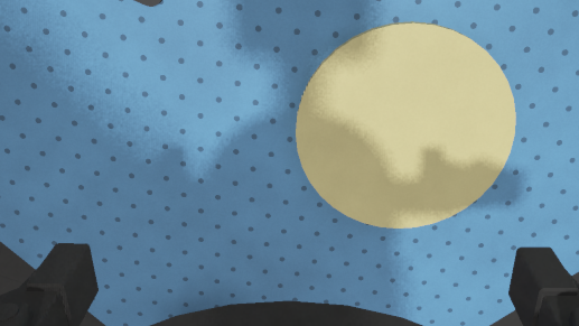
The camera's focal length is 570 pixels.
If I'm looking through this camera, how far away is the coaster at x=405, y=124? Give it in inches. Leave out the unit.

10.2

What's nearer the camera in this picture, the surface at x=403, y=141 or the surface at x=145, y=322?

surface at x=403, y=141

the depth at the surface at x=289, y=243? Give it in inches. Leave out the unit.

11.6

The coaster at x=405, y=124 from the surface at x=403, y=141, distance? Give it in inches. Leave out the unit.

0.3

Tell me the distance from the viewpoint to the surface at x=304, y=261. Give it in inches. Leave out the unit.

11.7

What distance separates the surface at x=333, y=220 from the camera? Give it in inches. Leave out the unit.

11.3

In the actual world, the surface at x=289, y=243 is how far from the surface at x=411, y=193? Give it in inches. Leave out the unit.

2.7

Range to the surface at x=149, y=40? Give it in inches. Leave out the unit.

10.0

